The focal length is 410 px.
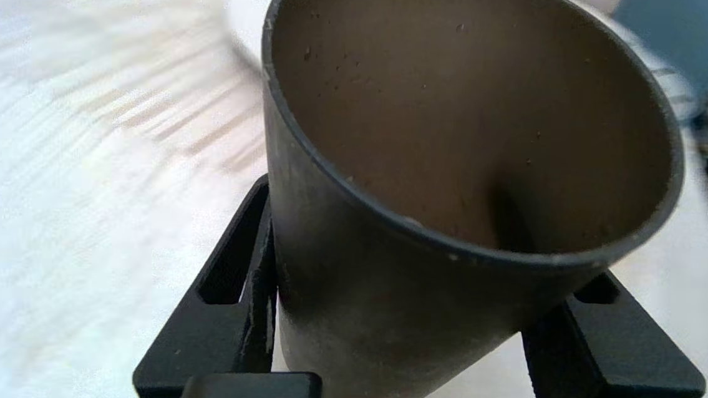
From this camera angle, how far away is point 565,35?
3.90 inches

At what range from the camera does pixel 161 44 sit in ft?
0.95

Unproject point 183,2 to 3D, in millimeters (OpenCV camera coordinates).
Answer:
(-142, -164, 334)

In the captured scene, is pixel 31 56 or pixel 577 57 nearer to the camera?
pixel 577 57

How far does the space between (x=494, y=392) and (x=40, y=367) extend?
6.99 inches

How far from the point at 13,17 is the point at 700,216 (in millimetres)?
491

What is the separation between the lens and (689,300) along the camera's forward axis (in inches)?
8.91

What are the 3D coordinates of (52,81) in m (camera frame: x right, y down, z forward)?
(-0.186, -0.072, 0.245)

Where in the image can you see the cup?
(351,281)

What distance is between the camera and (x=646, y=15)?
0.80 metres

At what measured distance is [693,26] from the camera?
0.67 meters

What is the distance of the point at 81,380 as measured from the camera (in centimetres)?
14.6

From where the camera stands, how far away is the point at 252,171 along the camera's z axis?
226 mm

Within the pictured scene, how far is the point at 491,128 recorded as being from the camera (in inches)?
4.65

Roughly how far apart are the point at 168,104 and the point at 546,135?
22.3cm

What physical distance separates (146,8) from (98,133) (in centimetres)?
15.1

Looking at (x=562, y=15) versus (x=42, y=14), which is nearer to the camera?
(x=562, y=15)

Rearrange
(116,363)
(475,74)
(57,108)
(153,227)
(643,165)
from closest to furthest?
(643,165), (475,74), (116,363), (153,227), (57,108)
